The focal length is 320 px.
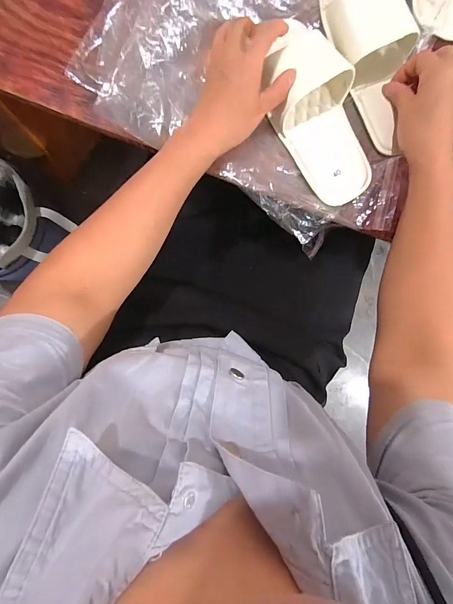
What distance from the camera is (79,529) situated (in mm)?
144

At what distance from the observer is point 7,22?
357mm

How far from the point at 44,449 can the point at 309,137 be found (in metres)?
0.41

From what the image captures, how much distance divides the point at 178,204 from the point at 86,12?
25.3 centimetres

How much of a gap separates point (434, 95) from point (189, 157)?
10.72 inches

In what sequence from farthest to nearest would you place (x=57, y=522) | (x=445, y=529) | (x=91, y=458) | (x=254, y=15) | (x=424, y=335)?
(x=254, y=15), (x=424, y=335), (x=445, y=529), (x=91, y=458), (x=57, y=522)

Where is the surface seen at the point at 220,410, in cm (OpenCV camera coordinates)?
(-0.4, 8.8, 25.9)

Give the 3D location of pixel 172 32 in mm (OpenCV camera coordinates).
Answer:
(-61, -303, 361)

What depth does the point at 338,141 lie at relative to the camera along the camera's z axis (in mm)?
393

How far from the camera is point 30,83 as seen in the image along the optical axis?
1.189 feet

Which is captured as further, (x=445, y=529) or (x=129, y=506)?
(x=445, y=529)

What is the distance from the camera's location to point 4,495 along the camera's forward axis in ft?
0.50

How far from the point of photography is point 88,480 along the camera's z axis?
0.16 meters

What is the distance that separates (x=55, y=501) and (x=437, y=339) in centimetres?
36.6

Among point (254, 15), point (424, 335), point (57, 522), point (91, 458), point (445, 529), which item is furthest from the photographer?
point (254, 15)

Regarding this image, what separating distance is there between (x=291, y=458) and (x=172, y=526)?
111mm

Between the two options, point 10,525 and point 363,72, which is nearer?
point 10,525

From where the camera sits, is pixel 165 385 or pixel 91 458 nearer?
pixel 91 458

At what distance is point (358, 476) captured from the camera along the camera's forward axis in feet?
0.72

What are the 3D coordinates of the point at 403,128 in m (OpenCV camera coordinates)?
(0.211, -0.206, 0.381)

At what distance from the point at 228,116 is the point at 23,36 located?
0.827ft

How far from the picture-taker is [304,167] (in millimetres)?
402

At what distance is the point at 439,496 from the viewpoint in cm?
22.6
